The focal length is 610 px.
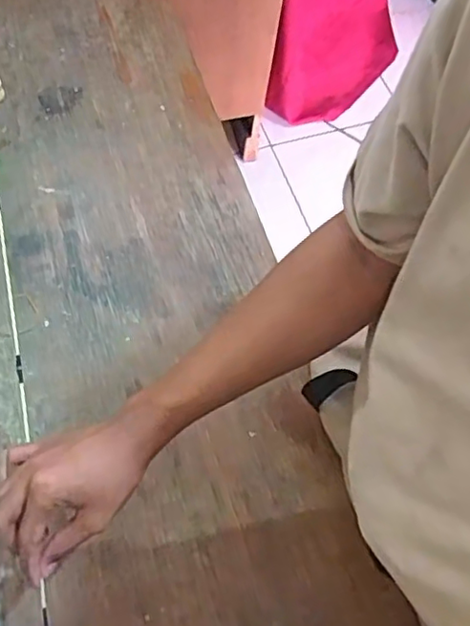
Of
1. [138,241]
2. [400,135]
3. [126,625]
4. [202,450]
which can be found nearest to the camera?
[400,135]

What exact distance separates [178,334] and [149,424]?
0.608 feet

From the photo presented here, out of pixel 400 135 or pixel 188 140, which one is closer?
pixel 400 135

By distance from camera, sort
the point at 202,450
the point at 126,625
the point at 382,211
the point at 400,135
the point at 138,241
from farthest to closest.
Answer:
the point at 138,241
the point at 202,450
the point at 126,625
the point at 382,211
the point at 400,135

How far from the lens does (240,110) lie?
1441 millimetres

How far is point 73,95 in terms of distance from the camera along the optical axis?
0.77 meters

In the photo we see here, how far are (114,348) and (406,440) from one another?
1.091ft

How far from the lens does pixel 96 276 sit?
660mm

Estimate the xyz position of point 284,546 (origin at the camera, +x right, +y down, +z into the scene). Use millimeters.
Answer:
(38, 198, 564)

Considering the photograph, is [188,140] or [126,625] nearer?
[126,625]

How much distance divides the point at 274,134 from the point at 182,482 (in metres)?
1.26

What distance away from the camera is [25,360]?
60.5 cm

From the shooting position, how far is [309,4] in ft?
5.14

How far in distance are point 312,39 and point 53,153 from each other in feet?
3.84

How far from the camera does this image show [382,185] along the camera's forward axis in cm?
35.1

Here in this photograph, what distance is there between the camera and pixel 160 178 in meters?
0.71

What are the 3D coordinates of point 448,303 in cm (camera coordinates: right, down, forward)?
(10.6, -0.7, 32.7)

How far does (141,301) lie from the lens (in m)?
0.65

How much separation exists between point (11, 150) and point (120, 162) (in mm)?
139

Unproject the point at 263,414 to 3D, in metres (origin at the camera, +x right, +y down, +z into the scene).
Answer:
(0.024, 0.093, 0.604)

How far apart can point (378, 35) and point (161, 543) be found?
174.9 centimetres

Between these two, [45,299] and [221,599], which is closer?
[221,599]

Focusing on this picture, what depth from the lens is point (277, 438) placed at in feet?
1.97
